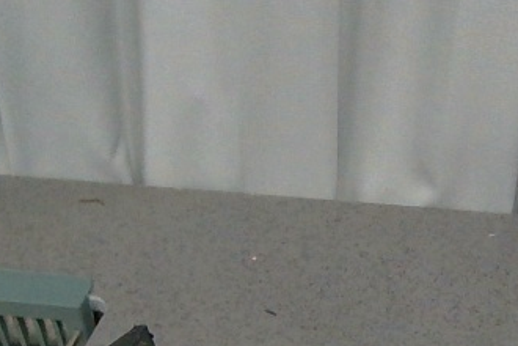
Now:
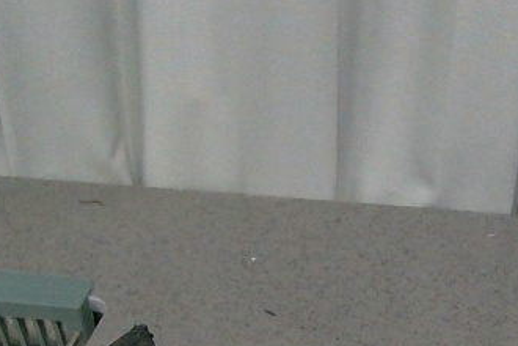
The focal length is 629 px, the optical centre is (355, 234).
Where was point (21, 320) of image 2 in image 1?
[21, 319]
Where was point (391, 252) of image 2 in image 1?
[392, 252]
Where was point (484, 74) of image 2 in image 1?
[485, 74]
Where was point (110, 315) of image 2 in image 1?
[110, 314]
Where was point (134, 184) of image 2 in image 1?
[134, 183]
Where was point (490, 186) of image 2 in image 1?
[491, 186]
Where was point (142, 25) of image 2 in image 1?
[142, 24]
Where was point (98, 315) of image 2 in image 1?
[98, 314]
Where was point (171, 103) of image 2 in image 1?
[172, 101]
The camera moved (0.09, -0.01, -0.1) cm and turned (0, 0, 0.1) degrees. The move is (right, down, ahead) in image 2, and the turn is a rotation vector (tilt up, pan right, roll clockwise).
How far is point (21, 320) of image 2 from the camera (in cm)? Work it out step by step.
In image 1: (21, 319)
Lens distortion: small
With the camera's turn undone = (21, 319) rotated by (0, 0, -0.1) degrees = (21, 320)
Disparity in x = 21 − 21 = 0 px, too small to triangulate
Depth ≈ 49.2 cm
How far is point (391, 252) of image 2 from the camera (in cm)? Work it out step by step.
In image 1: (392, 252)
Lens distortion: small
With the camera's turn undone = (392, 252) rotated by (0, 0, -0.1) degrees = (392, 252)
Disparity in x = 392 − 391 = 1 px, too small to triangulate
Depth ≈ 60.3 cm
